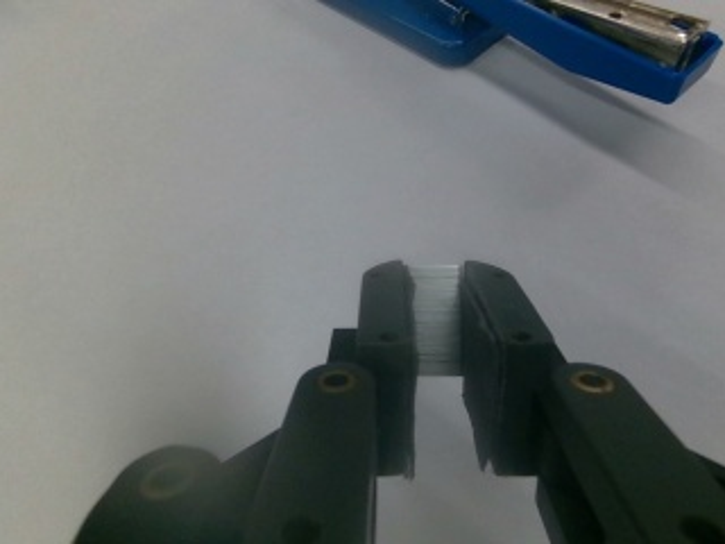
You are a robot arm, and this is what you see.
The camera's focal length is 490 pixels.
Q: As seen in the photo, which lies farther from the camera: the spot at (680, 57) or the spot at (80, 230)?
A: The spot at (80, 230)
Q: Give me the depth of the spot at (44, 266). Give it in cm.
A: 19.3 centimeters
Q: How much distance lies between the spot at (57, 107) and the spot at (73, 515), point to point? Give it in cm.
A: 18.1 centimeters
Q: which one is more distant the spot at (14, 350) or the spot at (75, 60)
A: The spot at (75, 60)
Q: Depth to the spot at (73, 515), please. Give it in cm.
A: 14.8 centimeters
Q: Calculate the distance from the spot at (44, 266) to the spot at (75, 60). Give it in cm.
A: 12.0 centimeters
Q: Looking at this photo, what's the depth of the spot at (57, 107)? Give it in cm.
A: 23.5 centimeters
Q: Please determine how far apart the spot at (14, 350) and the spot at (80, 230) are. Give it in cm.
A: 5.0 centimeters
